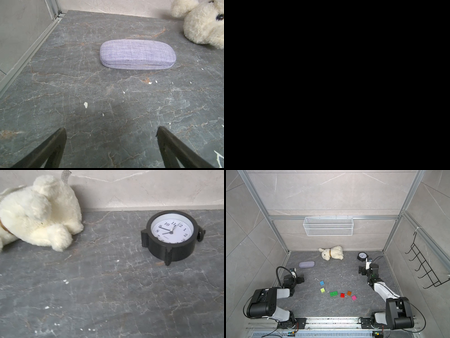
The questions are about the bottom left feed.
(1) Camera distance of the round black clock at (171, 236) in cm? A rough figure will do. Answer in JSON.
Solution: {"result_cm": 28}
(2) How far from the camera would you say the point at (13, 211) is in cm? A rough figure will do. Answer in JSON.
Solution: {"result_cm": 34}
(3) I'm trying to tell which is farther from the camera, the point at (0, 328) or the point at (26, 259). Answer in JSON.
Solution: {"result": "point at (26, 259)"}
